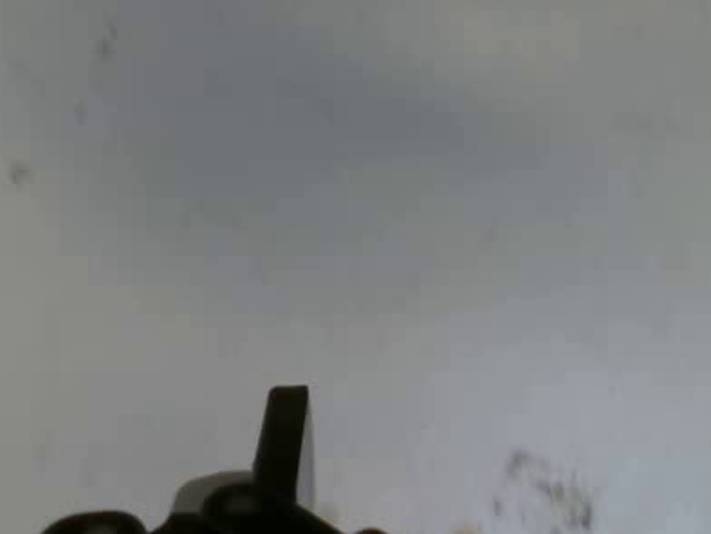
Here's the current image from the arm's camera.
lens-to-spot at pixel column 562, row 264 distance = 40.7 cm
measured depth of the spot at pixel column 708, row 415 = 39.1 cm
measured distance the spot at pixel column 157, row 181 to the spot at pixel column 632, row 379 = 19.2 cm
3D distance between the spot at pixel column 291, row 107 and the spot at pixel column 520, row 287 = 11.4 cm
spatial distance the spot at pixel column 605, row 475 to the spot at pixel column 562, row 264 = 7.7 cm
